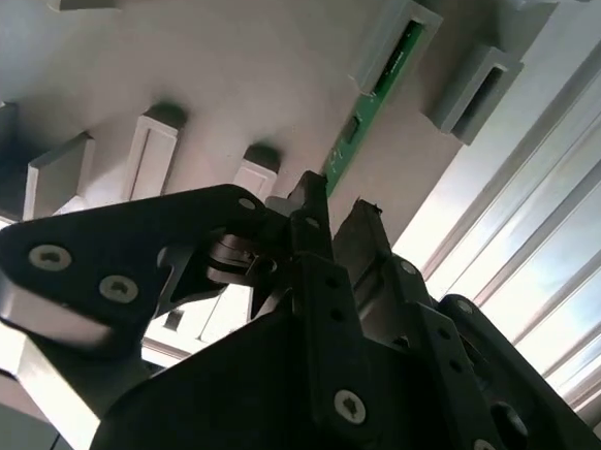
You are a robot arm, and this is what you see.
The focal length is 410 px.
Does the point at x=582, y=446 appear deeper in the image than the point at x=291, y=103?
No
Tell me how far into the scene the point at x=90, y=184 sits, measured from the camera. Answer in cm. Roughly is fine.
Approximately 21 centimetres
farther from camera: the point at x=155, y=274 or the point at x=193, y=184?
The point at x=193, y=184
